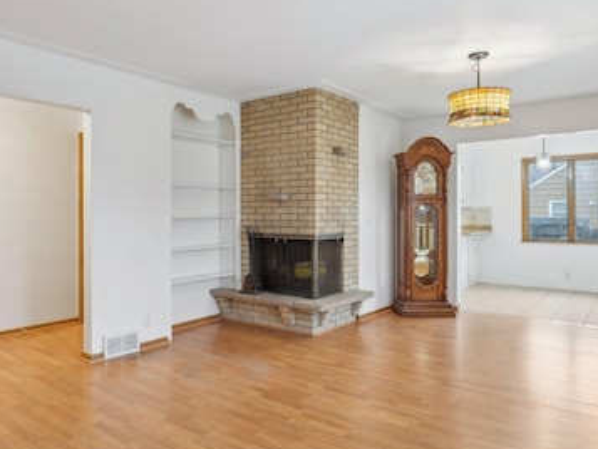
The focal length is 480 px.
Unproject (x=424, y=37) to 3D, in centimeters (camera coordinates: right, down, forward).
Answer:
(91, -138, 365)

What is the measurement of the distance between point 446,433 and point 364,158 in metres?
3.77

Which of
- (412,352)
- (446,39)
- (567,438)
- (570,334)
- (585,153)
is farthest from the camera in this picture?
(585,153)

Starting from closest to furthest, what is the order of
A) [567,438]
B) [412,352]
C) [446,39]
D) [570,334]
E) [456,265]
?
1. [567,438]
2. [446,39]
3. [412,352]
4. [570,334]
5. [456,265]

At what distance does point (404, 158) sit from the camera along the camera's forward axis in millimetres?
6315

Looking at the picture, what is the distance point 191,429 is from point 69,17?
2761mm

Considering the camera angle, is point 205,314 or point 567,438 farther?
point 205,314

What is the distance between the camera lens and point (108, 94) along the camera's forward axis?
4.17 meters

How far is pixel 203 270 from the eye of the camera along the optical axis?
5601 millimetres

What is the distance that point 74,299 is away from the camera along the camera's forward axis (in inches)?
217

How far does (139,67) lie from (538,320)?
529cm

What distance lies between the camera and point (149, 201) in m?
4.60

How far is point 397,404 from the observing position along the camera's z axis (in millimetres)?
3334

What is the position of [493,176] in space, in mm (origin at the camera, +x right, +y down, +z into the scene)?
(3377, -853, 8871)

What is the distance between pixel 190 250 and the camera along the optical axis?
17.6 ft

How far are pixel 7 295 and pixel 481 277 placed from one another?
7.57 m

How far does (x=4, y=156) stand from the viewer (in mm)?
4820

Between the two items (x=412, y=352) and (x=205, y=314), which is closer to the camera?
(x=412, y=352)

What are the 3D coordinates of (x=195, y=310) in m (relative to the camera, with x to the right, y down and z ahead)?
(-1.22, 0.99, 5.51)

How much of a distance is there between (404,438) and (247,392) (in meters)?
1.16

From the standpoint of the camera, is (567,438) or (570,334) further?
(570,334)

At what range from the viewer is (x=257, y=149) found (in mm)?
5625

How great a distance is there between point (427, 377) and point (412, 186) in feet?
9.82
